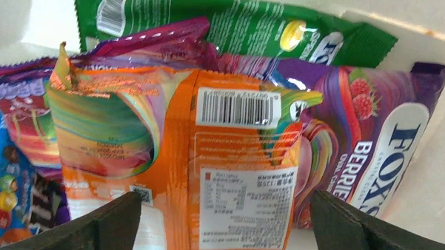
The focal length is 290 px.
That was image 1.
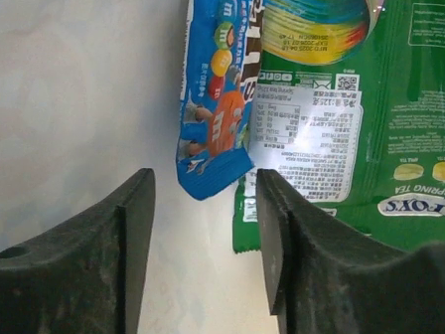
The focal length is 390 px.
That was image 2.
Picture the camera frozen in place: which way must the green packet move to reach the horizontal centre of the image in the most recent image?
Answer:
Left.
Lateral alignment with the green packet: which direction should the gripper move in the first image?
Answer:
Left.
